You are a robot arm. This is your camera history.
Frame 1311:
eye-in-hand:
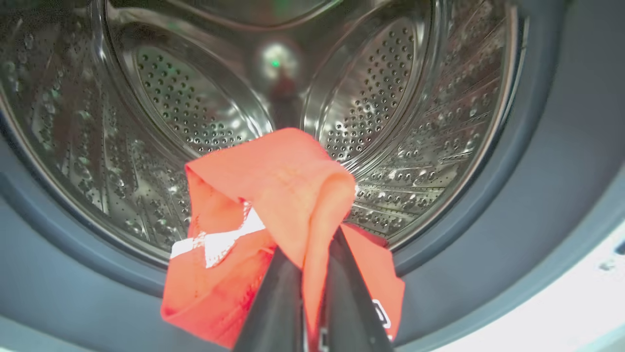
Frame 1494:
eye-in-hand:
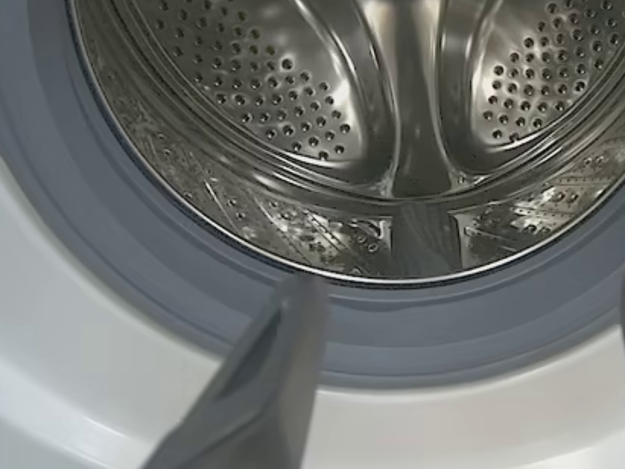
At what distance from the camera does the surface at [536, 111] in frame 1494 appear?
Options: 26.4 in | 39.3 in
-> 26.4 in
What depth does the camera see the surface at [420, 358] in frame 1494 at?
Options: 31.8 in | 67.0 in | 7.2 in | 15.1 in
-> 15.1 in
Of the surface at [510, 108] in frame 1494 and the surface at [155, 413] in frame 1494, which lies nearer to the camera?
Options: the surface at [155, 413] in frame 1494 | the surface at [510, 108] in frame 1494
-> the surface at [155, 413] in frame 1494
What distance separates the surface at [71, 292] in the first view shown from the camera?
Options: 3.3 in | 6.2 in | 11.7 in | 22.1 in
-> 6.2 in
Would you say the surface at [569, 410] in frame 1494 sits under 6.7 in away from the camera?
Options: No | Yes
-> No
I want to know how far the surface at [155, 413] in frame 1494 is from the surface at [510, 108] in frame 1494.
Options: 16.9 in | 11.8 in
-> 16.9 in
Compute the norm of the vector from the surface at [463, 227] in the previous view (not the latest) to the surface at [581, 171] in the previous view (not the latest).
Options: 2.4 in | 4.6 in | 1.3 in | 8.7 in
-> 2.4 in
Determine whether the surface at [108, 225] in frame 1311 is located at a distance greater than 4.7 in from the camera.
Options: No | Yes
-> Yes
